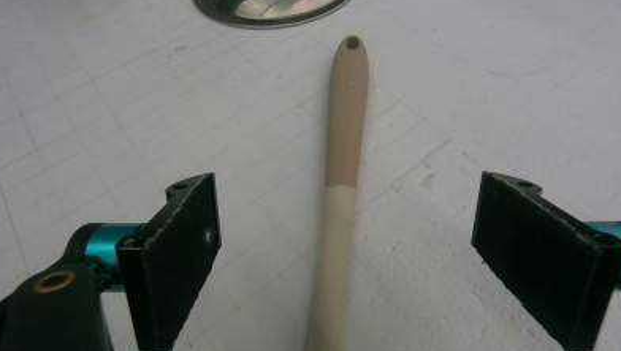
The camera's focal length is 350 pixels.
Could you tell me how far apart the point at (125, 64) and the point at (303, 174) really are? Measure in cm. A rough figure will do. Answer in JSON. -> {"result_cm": 16}
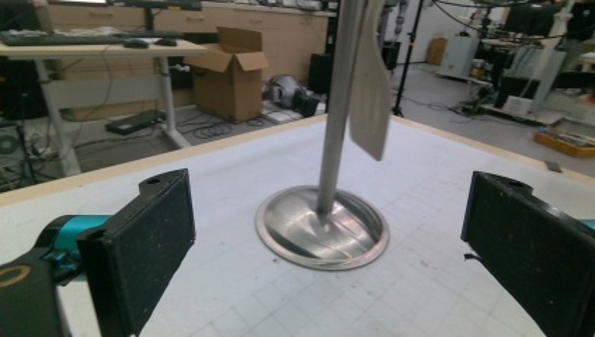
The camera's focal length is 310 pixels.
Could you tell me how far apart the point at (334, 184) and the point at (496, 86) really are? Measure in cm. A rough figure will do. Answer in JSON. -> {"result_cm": 378}
